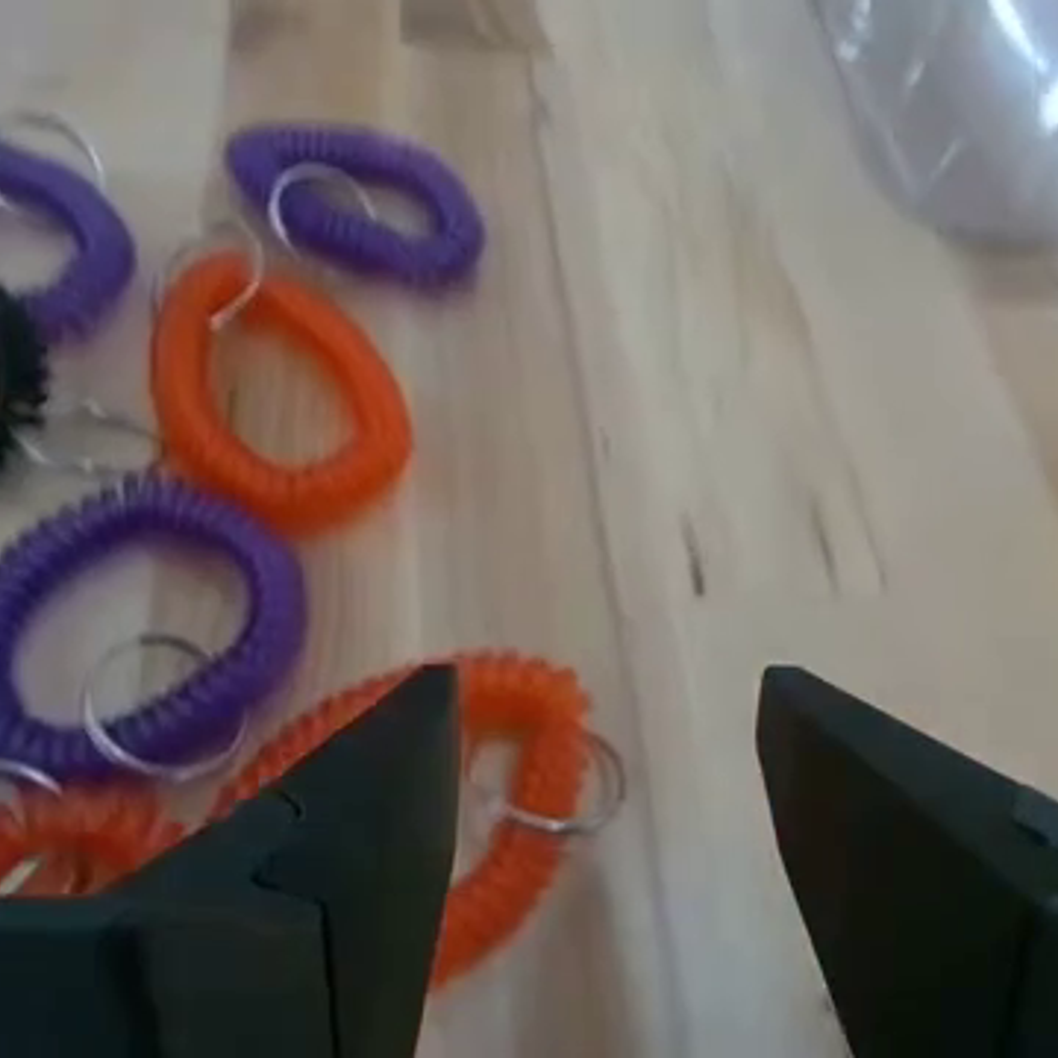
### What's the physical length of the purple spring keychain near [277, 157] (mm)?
Approximately 57 mm.

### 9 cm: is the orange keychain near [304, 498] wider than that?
no

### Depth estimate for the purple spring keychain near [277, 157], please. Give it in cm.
That's 20.5 cm.

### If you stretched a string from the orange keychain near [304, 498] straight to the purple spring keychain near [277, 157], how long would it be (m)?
That's roughly 0.088 m.

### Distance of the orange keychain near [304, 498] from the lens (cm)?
About 16.3 cm from the camera.

